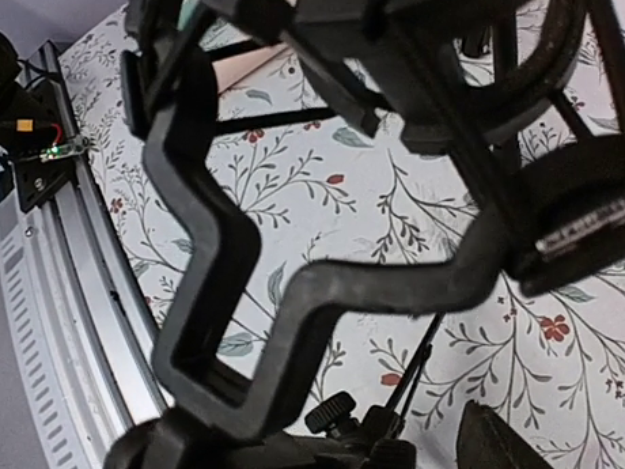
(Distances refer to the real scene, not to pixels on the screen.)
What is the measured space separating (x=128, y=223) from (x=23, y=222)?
5.52 inches

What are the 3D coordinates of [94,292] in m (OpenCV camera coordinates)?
(-0.165, 0.046, 0.323)

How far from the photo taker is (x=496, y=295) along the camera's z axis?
0.776 ft

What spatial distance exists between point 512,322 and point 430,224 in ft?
0.248

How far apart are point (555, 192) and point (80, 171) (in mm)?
427

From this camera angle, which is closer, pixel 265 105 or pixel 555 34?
pixel 555 34

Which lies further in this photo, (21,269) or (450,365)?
(21,269)

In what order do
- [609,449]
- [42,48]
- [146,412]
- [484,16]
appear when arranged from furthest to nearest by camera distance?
[42,48] → [146,412] → [609,449] → [484,16]

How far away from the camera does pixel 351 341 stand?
0.251m

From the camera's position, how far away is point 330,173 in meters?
0.303

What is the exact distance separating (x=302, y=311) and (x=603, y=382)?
0.727ft

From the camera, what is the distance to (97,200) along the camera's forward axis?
0.365 metres

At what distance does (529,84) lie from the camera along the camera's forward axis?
0.192 ft

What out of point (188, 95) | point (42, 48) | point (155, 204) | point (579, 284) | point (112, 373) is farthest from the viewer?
point (42, 48)

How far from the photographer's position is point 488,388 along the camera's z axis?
21.8 cm

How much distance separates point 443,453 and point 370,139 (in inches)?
7.92

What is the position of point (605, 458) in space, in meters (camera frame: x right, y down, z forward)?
(0.144, 0.116, 0.181)

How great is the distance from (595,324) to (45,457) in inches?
14.49

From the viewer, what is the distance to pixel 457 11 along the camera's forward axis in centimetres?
3.8

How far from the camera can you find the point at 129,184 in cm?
35.9

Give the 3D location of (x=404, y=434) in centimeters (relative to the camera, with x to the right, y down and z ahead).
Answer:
(4.6, 10.4, 22.1)

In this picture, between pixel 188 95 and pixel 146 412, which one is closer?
pixel 188 95

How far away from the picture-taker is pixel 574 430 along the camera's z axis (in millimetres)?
193
